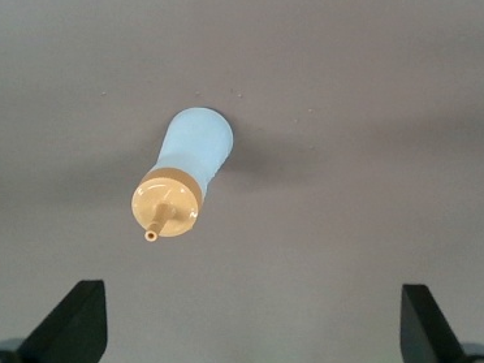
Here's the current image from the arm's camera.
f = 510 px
Operator: The bottle: how far in front of the fingers, along the direction the hand points? Give it in mm.
Robot: 228 mm
Operator: Sideways adjustment for the bottle? Give it in mm.
Robot: Left by 84 mm
